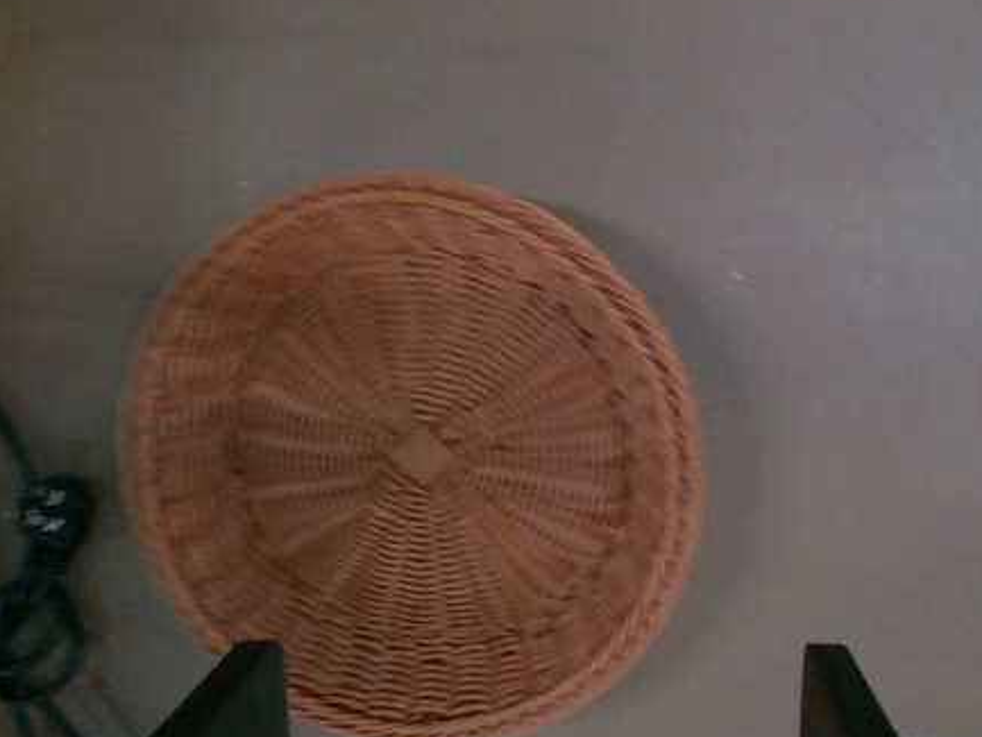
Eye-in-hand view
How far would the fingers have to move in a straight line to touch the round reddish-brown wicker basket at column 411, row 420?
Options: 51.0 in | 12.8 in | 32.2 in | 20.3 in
12.8 in
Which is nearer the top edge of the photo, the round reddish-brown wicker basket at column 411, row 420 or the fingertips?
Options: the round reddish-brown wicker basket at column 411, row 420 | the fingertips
the round reddish-brown wicker basket at column 411, row 420
